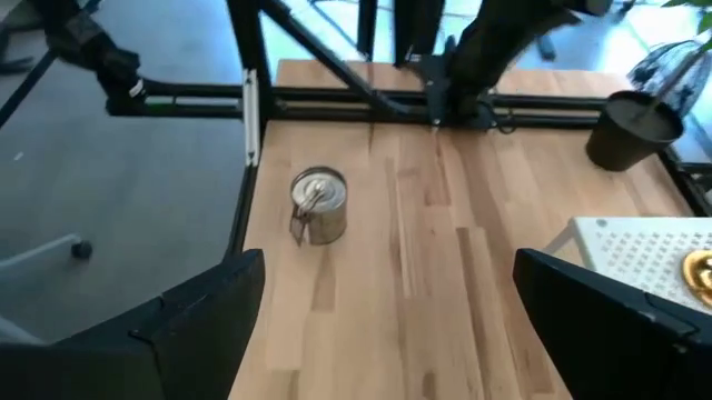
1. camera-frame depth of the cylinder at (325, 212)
46.9 centimeters.
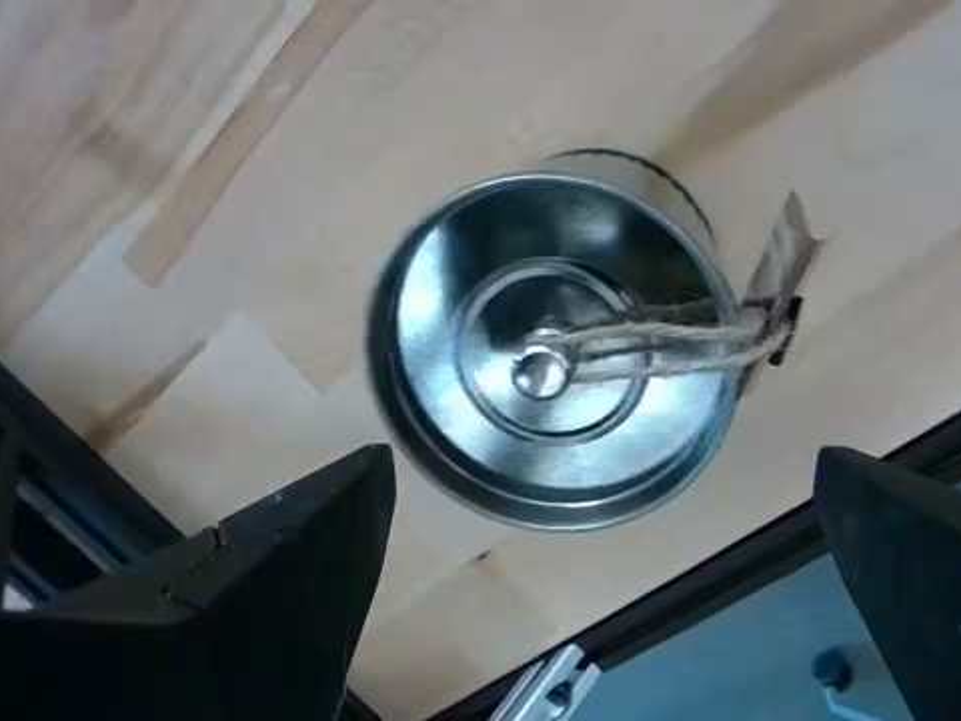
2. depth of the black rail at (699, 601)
25.3 centimeters.
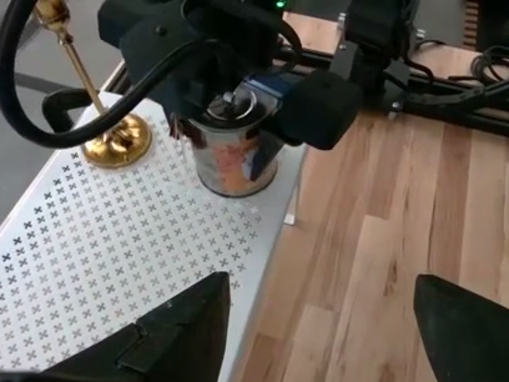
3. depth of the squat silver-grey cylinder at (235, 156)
32.0 centimeters.
